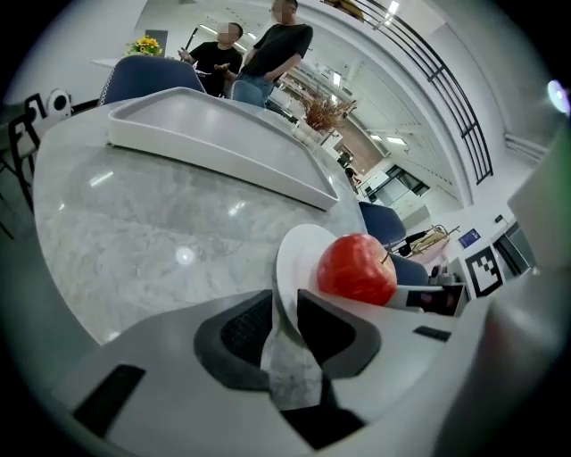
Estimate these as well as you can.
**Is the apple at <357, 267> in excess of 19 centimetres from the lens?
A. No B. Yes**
A

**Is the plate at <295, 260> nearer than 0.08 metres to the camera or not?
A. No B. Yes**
A

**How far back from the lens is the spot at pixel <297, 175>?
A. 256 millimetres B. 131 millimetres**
A

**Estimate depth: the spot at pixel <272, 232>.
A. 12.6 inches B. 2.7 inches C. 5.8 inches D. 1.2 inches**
C

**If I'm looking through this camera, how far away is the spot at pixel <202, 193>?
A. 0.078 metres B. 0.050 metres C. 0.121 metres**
C

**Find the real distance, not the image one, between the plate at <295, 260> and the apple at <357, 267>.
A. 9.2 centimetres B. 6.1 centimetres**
B

